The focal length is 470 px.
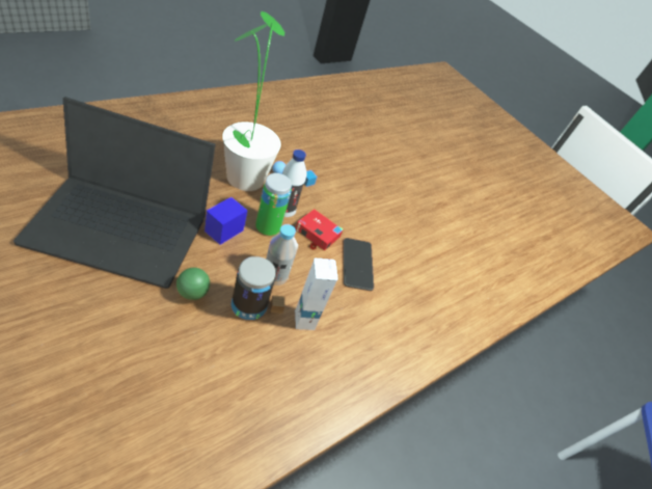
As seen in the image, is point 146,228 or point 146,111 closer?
point 146,228

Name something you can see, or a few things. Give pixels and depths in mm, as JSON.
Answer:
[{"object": "jar", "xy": [273, 204], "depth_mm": 1061}, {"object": "box", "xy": [319, 229], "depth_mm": 1160}, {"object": "laptop", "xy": [124, 196], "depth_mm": 1096}, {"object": "phone", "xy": [358, 265], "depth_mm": 1145}]

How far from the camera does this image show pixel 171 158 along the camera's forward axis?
3.374 feet

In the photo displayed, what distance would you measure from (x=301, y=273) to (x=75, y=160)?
56.7cm

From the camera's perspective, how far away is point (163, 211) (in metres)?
1.10

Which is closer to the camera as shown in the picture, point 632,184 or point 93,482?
point 93,482

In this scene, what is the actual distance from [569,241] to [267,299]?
1.00m

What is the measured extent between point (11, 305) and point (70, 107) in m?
0.41

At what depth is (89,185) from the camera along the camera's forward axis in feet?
3.58

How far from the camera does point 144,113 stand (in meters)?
1.33

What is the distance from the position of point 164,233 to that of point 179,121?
434mm

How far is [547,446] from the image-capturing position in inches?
70.56

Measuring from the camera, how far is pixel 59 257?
3.149 ft

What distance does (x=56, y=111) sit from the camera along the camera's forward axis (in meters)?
1.24

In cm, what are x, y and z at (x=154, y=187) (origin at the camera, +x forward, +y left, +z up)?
(108.0, 39.1, 13.0)

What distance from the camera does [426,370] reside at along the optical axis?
39.69 inches

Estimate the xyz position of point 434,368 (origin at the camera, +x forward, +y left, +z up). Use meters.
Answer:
(1.017, -0.233, -0.266)

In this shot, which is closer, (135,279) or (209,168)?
(135,279)
